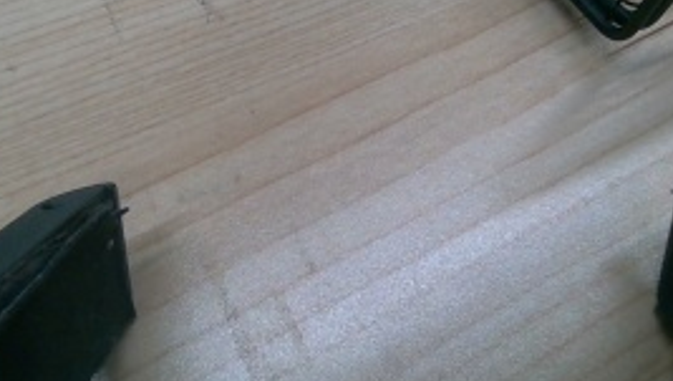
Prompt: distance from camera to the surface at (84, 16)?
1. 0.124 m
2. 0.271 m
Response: 1

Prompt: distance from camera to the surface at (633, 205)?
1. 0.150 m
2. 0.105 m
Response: 2

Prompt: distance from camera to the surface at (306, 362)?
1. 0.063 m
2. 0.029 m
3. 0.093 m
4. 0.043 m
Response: 3

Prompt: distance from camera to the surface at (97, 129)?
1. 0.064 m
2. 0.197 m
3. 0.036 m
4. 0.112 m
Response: 4

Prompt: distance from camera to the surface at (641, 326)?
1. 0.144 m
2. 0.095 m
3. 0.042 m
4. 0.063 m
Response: 2

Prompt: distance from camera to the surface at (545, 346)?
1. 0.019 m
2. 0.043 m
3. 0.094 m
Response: 3

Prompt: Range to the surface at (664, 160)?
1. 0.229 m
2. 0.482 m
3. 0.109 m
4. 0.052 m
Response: 3

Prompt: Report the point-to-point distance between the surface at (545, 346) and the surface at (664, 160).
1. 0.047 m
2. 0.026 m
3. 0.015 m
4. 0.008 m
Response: 1

